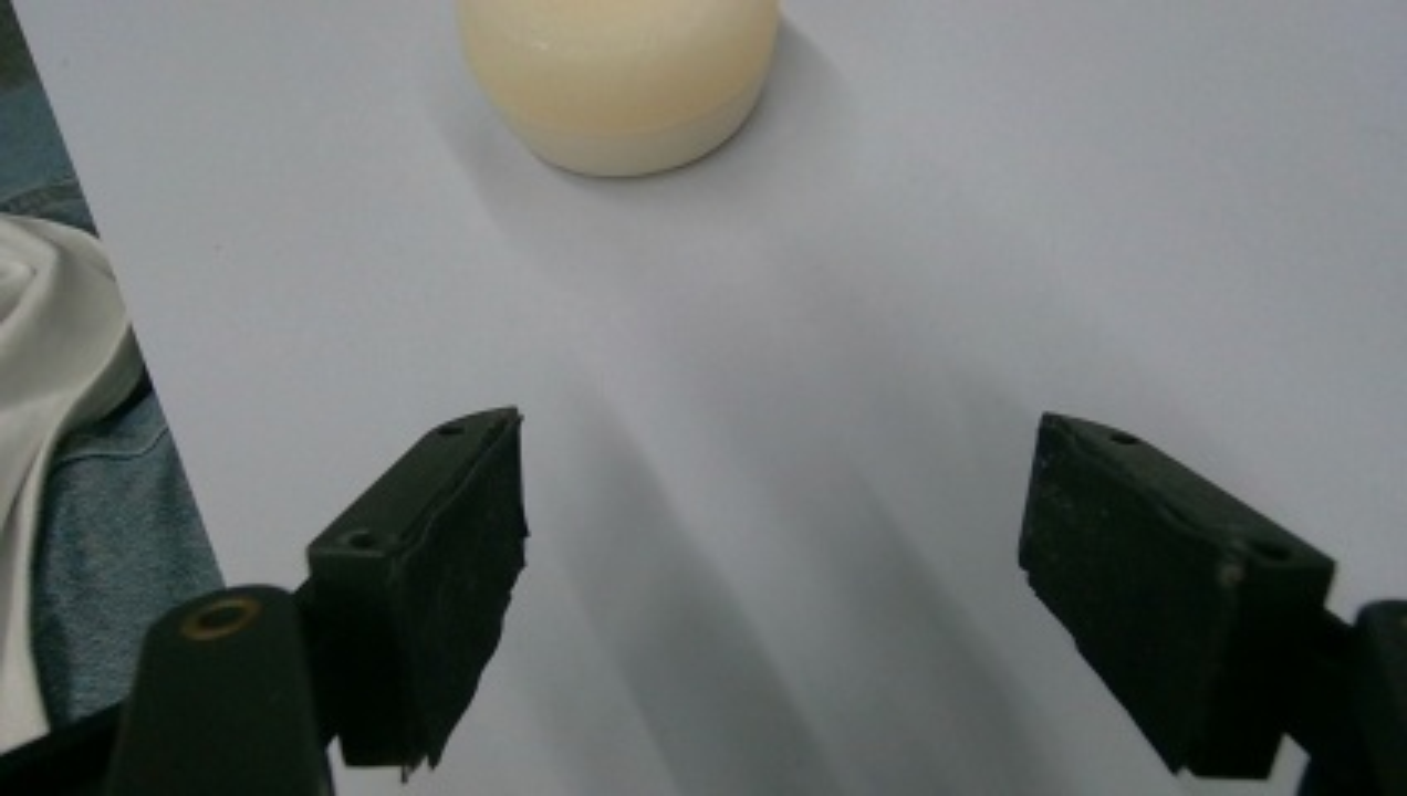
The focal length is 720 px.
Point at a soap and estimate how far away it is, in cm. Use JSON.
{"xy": [622, 74], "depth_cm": 13.4}
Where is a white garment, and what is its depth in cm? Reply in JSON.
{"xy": [48, 353], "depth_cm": 24.0}
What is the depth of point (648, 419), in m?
0.140
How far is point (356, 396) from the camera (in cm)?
14.7
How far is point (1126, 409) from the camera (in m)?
0.134
